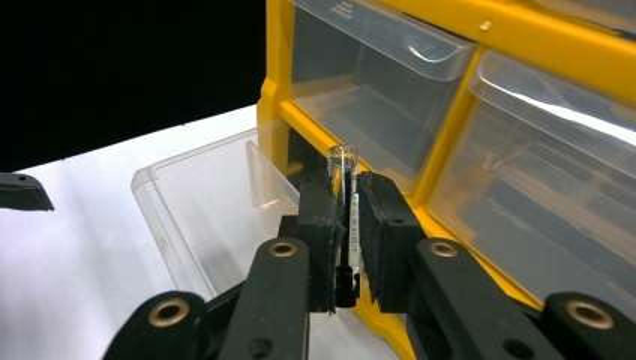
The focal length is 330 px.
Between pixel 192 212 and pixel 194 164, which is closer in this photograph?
pixel 194 164

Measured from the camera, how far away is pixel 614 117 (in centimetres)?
8.8

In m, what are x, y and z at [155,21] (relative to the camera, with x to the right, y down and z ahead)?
(-0.204, -0.199, 0.408)

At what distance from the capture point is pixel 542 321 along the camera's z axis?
59 millimetres

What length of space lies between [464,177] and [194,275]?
0.417ft

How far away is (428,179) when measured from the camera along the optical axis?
5.96 inches

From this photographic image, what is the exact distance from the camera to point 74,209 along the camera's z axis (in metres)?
0.295

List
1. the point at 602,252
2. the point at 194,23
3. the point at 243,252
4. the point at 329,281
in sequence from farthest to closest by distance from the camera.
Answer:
the point at 194,23 > the point at 243,252 > the point at 602,252 > the point at 329,281

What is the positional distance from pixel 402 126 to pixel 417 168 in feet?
0.070

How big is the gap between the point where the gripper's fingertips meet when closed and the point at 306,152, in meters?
0.170

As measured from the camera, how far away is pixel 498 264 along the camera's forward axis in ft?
0.458

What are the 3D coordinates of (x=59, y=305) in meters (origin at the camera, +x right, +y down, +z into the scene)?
(-0.185, 0.090, 0.232)

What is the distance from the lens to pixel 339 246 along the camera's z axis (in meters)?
0.086

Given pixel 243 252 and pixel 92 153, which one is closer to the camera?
pixel 243 252

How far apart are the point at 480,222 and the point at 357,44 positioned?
0.102 m

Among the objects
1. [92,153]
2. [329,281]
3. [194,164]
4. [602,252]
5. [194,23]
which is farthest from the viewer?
[194,23]

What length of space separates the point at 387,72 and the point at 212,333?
0.432 ft

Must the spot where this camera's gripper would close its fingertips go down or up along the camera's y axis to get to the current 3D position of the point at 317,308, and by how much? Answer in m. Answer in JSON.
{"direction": "down", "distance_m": 0.025}

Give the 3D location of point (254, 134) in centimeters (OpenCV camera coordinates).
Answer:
(-4.5, -3.2, 23.3)

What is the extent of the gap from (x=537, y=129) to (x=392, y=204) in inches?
2.63

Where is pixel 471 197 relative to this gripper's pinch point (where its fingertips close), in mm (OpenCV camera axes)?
(58, 1, 27)

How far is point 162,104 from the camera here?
0.472 metres

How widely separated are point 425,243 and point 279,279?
0.107ft

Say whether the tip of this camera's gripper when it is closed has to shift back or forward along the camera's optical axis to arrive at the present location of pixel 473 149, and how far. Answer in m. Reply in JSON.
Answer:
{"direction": "forward", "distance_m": 0.020}

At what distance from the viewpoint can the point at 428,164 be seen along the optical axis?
14.8cm

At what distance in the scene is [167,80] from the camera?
1.507ft

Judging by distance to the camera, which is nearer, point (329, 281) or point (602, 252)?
point (329, 281)
